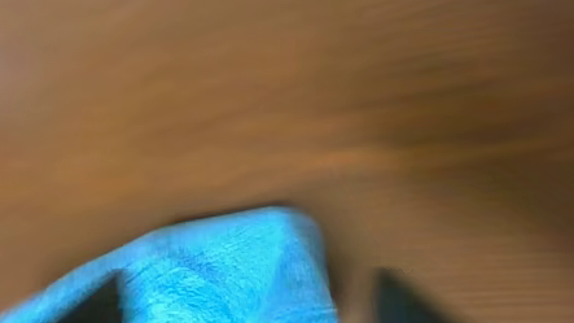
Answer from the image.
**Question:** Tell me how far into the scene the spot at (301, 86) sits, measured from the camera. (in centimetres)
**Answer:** 29.2 cm

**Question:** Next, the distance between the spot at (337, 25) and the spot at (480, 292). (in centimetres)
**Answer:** 19.0 cm

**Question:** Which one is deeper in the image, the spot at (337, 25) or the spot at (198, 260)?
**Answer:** the spot at (337, 25)

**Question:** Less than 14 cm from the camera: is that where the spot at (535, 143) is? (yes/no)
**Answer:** no

